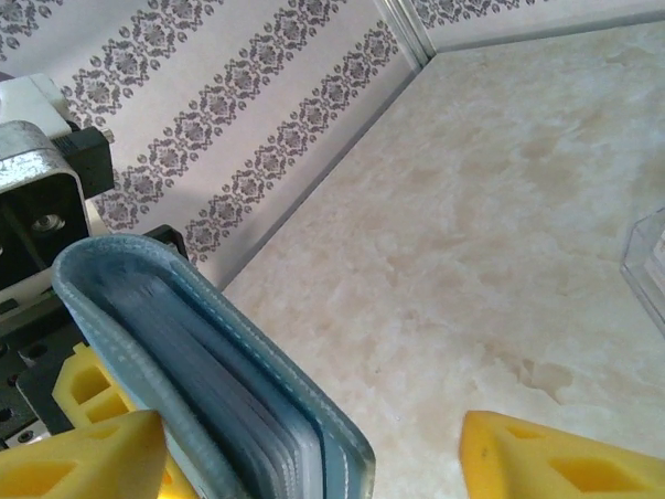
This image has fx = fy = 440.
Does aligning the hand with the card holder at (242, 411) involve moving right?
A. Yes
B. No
B
